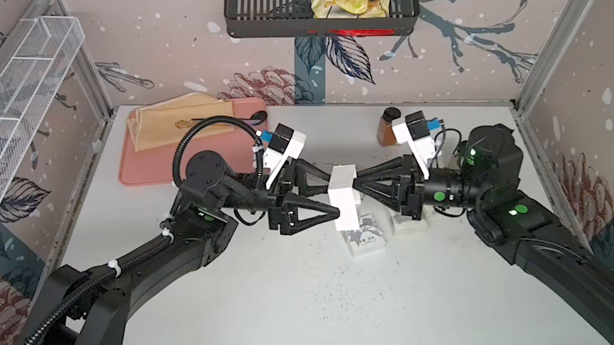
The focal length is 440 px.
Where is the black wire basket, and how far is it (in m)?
(255, 8), 1.077 m
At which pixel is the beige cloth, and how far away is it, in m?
(166, 121), 1.195 m
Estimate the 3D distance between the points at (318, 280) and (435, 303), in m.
0.237
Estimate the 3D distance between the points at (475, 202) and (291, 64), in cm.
69.8
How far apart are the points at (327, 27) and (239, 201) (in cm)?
43.3
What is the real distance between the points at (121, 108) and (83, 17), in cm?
28.6
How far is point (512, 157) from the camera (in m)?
0.558
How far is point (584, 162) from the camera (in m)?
1.015
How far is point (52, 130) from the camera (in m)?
1.017
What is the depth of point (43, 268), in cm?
97.8
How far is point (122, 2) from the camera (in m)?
1.022
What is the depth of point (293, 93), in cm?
125.3
